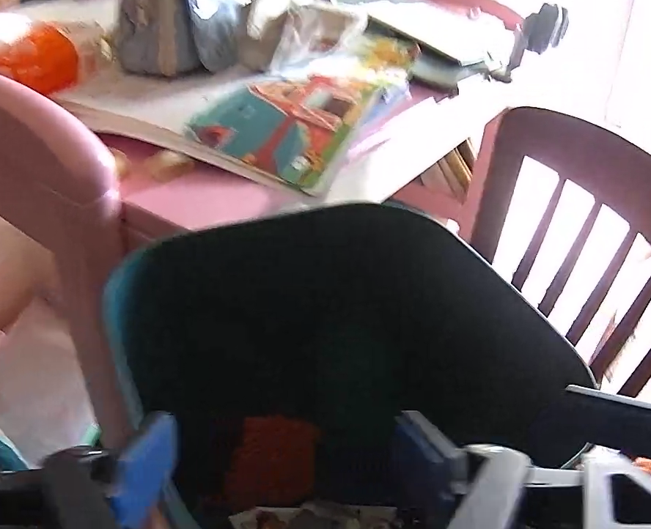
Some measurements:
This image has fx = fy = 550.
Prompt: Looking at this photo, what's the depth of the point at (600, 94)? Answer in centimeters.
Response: 262.8 cm.

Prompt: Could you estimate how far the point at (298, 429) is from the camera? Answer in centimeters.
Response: 45.5 cm.

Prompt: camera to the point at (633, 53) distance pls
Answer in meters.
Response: 2.385 m.

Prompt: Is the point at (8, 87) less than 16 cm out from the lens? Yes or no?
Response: No.

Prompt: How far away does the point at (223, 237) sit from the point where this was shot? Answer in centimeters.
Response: 32.8 cm.

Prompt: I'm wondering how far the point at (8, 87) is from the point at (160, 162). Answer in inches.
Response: 5.3 in.

